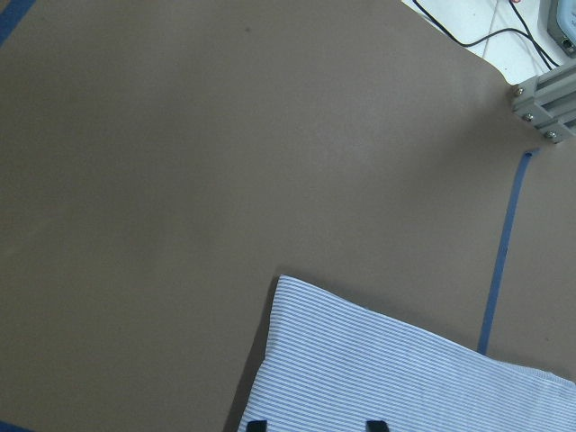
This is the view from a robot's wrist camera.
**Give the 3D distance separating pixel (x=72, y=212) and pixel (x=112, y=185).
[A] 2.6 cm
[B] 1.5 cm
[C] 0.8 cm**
[A] 2.6 cm

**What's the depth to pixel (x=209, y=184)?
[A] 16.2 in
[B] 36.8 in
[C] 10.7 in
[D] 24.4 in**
[C] 10.7 in

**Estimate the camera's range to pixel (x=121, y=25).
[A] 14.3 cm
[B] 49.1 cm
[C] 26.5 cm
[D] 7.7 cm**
[C] 26.5 cm

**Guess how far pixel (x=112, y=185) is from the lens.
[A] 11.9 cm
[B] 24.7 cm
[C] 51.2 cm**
[B] 24.7 cm

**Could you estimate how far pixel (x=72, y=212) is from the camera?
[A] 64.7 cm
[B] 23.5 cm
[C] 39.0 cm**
[B] 23.5 cm

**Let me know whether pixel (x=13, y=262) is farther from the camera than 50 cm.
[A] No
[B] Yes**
[A] No

